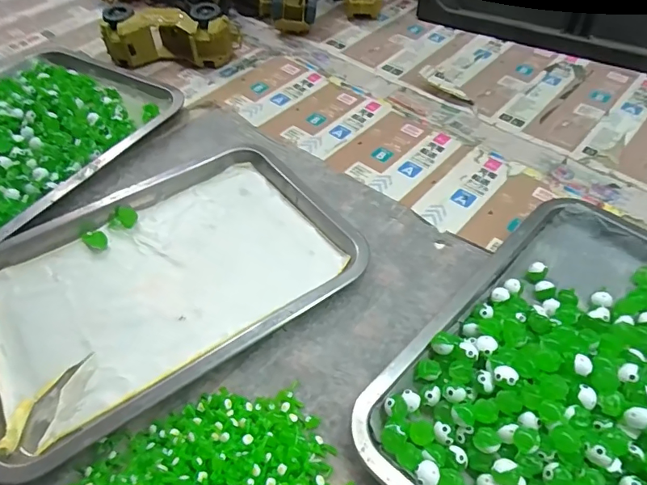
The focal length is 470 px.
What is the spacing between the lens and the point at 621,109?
55.3 centimetres

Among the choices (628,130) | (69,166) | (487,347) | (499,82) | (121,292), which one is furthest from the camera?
(499,82)

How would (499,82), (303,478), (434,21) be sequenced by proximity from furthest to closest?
(434,21)
(499,82)
(303,478)

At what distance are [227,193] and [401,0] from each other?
1.574ft

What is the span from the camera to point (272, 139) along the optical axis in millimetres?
515

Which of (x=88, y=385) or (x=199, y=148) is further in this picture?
(x=199, y=148)

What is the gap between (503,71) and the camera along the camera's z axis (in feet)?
1.998

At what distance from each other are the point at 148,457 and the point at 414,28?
2.075 feet

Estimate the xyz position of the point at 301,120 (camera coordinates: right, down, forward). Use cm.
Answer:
(-2.6, -14.0, 54.5)

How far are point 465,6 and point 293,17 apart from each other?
0.240m

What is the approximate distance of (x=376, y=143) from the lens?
520mm

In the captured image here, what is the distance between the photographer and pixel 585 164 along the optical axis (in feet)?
1.605

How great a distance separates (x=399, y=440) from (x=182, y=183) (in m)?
0.312

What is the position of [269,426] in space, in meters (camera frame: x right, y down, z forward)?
(-0.036, 0.121, 0.306)

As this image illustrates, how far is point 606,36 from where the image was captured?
0.600 m

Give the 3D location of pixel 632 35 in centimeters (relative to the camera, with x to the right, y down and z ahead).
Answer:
(37.5, -25.0, 58.7)

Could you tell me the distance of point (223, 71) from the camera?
61.8 cm

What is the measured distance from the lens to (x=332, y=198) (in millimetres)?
458

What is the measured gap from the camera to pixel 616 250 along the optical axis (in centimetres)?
41.3

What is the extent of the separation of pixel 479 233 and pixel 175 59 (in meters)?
0.461

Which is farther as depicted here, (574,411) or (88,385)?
(88,385)

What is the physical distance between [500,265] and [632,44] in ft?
1.335

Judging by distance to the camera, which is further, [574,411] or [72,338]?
[72,338]
